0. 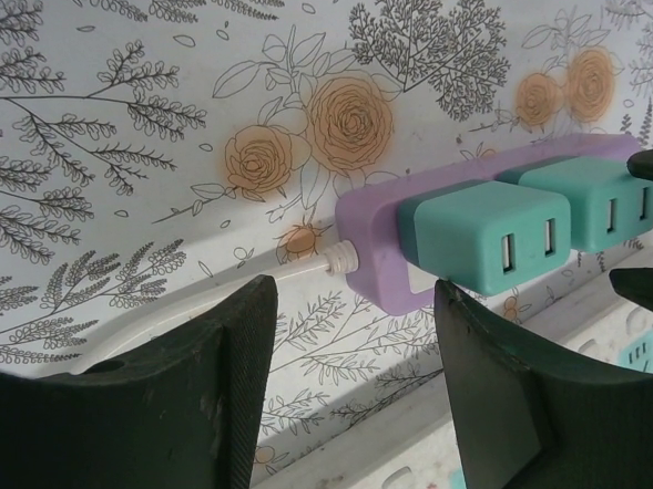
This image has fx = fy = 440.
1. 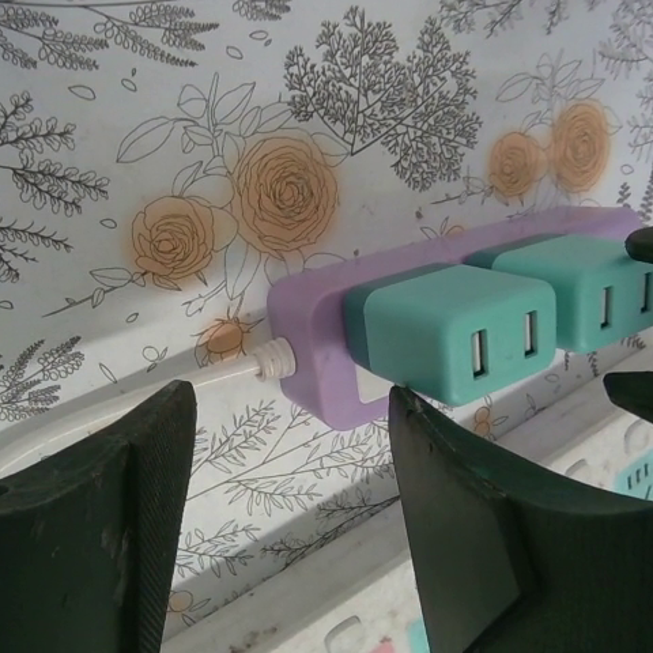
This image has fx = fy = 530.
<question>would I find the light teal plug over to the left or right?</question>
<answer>right</answer>
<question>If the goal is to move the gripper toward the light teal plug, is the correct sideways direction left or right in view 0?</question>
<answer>right</answer>
